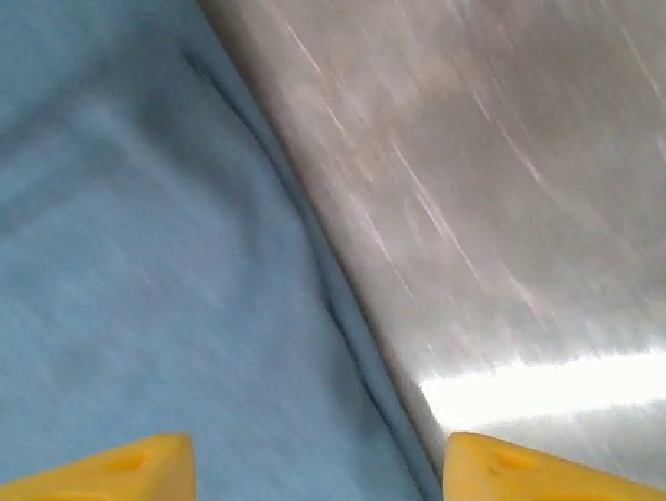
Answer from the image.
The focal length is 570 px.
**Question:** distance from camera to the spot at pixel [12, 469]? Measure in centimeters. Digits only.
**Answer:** 22.0

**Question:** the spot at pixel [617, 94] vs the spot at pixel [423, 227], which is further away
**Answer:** spot at pixel [423, 227]

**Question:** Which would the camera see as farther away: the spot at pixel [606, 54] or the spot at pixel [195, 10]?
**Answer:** spot at pixel [195, 10]

